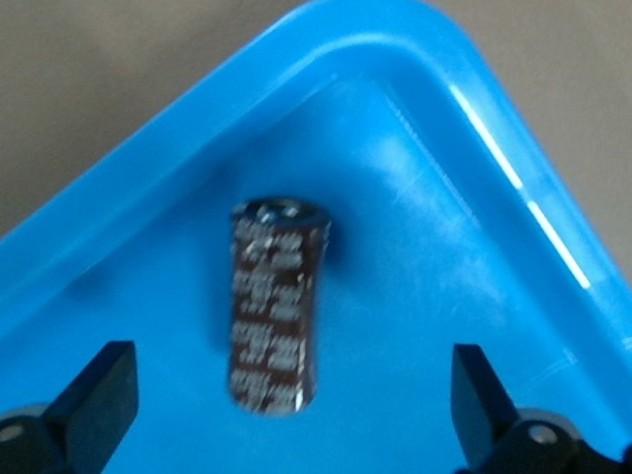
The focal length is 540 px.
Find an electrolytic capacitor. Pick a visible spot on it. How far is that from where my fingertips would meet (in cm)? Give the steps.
Where the fingertips would meet: pixel (294, 373), depth: about 16.4 cm
Electrolytic capacitor: pixel (282, 233), depth: about 15.0 cm
Ahead = object depth - fingertip depth = 15.0 - 16.4 = -1.4 cm
Right of the fingertips: about -0.2 cm
Down from the fingertips: about -4.4 cm
Distance = sqrt(ahead^2 + right^2 + down^2) = sqrt((-1.4)^2 + (-0.2)^2 + (-4.4)^2) = 4.6 cm
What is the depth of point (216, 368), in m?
0.186
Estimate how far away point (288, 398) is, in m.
0.164
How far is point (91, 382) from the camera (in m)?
0.126
